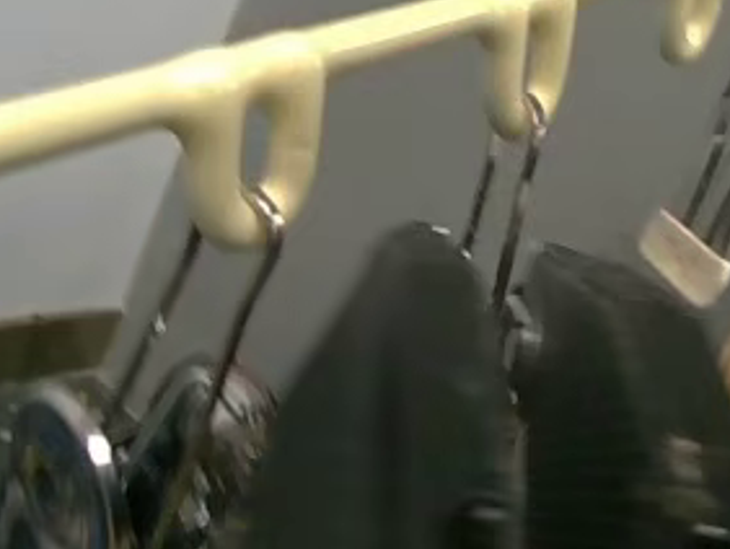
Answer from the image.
Which is nearer to the camera, would you say: the spot at (503,24) or the spot at (475,366)?
A. the spot at (475,366)
B. the spot at (503,24)
A
Depth to the spot at (643,343), please.
A. 5in
B. 3in
B
Check if the spot at (630,521) is closer to camera than the spot at (337,40).
A. Yes
B. No
A
Calculate the distance from the spot at (438,275) to the spot at (146,99).
A. 2in
B. 1in
B
